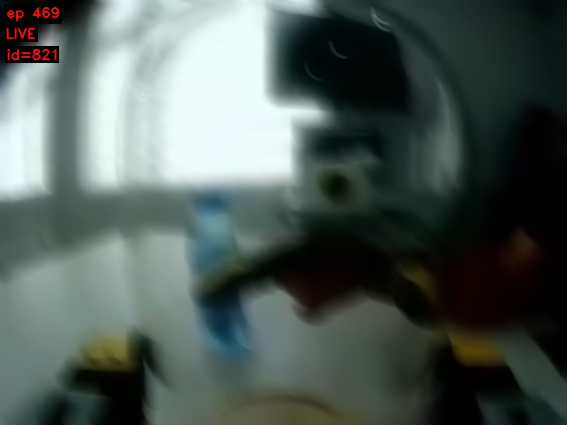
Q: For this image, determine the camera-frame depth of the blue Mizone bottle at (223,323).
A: 33.0 cm
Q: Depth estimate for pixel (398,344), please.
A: 34.0 cm
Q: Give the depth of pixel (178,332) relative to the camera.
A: 41.1 cm
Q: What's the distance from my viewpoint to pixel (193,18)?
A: 127.0 cm
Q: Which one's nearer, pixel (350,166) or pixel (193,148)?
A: pixel (350,166)
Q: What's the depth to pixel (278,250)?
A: 23.3 cm
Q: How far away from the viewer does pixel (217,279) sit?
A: 20.6 cm
